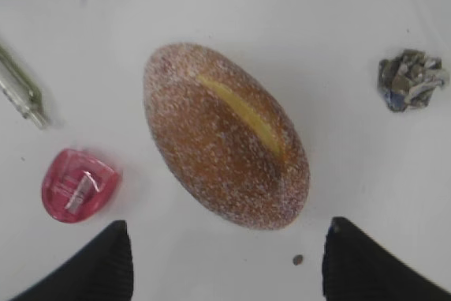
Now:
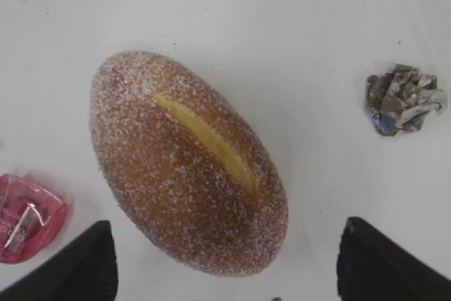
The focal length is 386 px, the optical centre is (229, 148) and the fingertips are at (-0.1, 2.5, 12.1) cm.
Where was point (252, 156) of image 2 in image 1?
[280, 124]
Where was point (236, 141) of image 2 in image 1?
[267, 111]
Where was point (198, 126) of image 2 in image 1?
[234, 101]
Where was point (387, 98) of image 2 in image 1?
[397, 78]
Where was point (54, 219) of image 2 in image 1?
[107, 186]
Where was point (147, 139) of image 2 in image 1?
[193, 111]
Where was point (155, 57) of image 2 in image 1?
[197, 47]
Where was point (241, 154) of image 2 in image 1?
[271, 122]
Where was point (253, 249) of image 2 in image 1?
[280, 203]
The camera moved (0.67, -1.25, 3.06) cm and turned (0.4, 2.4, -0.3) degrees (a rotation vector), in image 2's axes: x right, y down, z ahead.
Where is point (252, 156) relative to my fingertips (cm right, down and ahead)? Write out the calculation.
Same point in image 1: (280, 124)
Lens distortion: small
Corrected for the turn = (280, 124) rotated by (-0.4, -2.4, 0.3) degrees = (264, 127)
Shift in y = 127 - 156 = -29 px
Pixels from centre = 127 - 148 = -21 px
Depth = (focal length * move down - pixels from centre * move ahead) / shift = (386 * (-1.25) - (-21) * 3.06) / (-29) = (-482.5 - (-64.26)) / (-29) = -418.24 / (-29) = 14.4 cm
Right of the camera = (x - centre x) * depth / focal length = (252 - 229) * 14.4 / 386 = 0.9 cm
Down from the camera = (y - centre y) * depth / focal length = (156 - 148) * 14.4 / 386 = 0.3 cm
Offset = (right, down, depth) - fingertips = (0.9, 0.3, 14.4) - (-0.1, 2.5, 12.1) = (1.0, -2.2, 2.3) cm
Between the fingers? no
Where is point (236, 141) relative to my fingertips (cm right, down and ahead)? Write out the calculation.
Same point in image 1: (267, 111)
Lens distortion: small
Corrected for the turn = (267, 111) rotated by (-0.4, -2.4, 0.3) degrees = (251, 114)
Shift in y = 114 - 141 = -27 px
Pixels from centre = 114 - 148 = -34 px
Depth = (focal length * move down - pixels from centre * move ahead) / shift = (386 * (-1.25) - (-34) * 3.06) / (-27) = (-482.5 - (-104.04)) / (-27) = -378.46 / (-27) = 14.0 cm
Right of the camera = (x - centre x) * depth / focal length = (236 - 229) * 14.0 / 386 = 0.3 cm
Down from the camera = (y - centre y) * depth / focal length = (141 - 148) * 14.0 / 386 = -0.3 cm
Offset = (right, down, depth) - fingertips = (0.3, -0.3, 14.0) - (-0.1, 2.5, 12.1) = (0.4, -2.8, 1.9) cm
Between the fingers? no
